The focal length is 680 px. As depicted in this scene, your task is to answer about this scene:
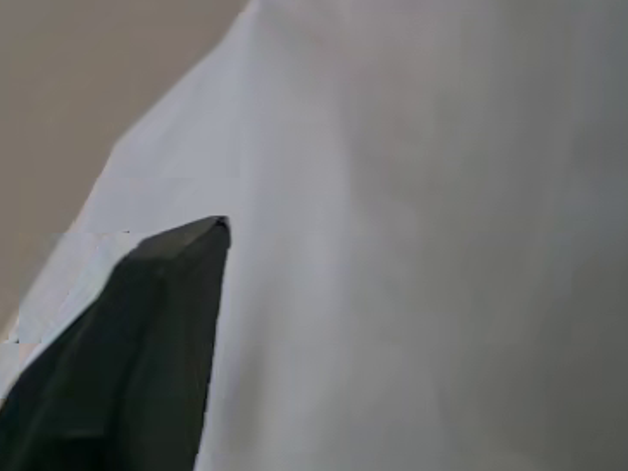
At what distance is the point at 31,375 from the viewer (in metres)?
0.07

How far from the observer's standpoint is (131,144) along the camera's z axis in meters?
0.24

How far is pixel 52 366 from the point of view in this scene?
2.68 inches

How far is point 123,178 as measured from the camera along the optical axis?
233mm

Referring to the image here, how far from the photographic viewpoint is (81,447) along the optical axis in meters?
0.06
